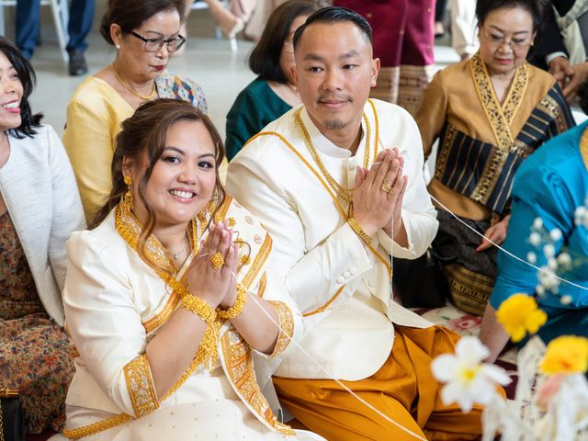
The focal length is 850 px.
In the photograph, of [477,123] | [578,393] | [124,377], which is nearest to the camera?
[578,393]

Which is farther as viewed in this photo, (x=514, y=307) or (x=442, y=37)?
(x=442, y=37)

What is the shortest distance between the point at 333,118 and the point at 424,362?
0.65m

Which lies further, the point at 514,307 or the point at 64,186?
the point at 64,186

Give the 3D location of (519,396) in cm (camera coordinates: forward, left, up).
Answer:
(117, -31, -24)

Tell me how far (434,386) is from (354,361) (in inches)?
9.0

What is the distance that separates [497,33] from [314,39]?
42.5 inches

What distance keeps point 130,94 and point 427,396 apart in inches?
57.7

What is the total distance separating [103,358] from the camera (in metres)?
1.61

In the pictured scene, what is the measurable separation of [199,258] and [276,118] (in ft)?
4.76

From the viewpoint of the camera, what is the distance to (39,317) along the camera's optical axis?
93.4 inches

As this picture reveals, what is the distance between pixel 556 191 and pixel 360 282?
0.56 metres

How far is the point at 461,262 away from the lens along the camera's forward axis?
2949 millimetres

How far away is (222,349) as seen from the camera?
1742 millimetres

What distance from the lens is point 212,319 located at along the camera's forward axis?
1.63 m

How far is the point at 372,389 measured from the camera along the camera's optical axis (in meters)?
2.01

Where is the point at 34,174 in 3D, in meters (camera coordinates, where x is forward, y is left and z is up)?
(2.33, 0.71, 0.13)

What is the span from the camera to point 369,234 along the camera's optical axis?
204 cm

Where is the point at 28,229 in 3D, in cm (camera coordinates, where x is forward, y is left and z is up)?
(229, 72, -2)

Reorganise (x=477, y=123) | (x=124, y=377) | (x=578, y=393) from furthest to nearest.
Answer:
(x=477, y=123)
(x=124, y=377)
(x=578, y=393)

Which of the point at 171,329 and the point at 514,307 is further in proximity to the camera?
the point at 171,329

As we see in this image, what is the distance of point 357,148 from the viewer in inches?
85.5

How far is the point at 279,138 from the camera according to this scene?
6.98ft
